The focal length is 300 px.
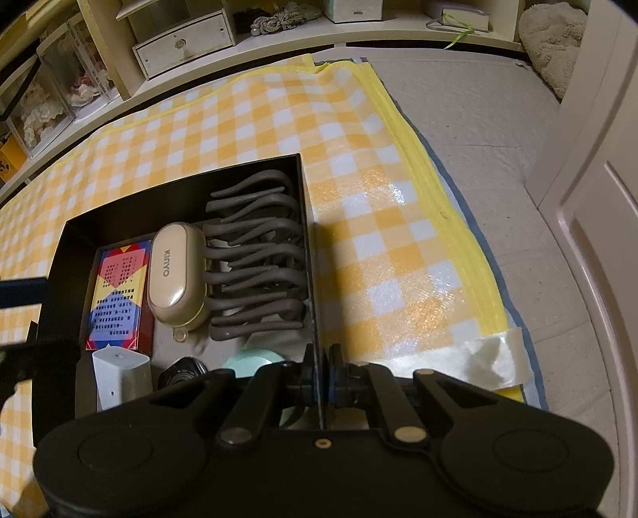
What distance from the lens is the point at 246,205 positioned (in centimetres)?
17.1

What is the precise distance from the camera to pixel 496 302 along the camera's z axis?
158 mm

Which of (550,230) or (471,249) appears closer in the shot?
(471,249)

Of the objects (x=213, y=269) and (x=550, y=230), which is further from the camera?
(x=550, y=230)

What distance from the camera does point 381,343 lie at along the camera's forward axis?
0.171 m

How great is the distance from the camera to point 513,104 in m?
0.296

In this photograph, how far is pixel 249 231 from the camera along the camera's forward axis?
0.168 m

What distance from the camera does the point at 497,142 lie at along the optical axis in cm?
26.9

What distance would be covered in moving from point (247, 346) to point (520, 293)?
0.685 ft

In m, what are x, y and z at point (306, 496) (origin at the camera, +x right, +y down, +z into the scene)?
(-0.003, 0.037, 0.039)

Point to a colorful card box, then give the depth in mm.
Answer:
[118,295], 190 mm

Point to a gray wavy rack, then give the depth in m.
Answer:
(259, 255), 0.159 m

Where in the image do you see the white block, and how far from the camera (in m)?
(119, 378), 0.123 m

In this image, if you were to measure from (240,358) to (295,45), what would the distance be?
0.448 metres

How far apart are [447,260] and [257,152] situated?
190mm

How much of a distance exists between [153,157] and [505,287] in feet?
1.195

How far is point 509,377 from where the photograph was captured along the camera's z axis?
0.134m

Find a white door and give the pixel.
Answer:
(598, 199)

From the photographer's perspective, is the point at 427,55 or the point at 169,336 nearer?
the point at 169,336

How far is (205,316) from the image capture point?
0.596 ft

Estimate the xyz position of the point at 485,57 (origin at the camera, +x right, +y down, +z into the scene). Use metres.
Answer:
(0.276, -0.379, 0.356)

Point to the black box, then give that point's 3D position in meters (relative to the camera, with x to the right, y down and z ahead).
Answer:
(182, 181), at (-0.093, -0.060, 0.168)

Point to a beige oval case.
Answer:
(177, 273)
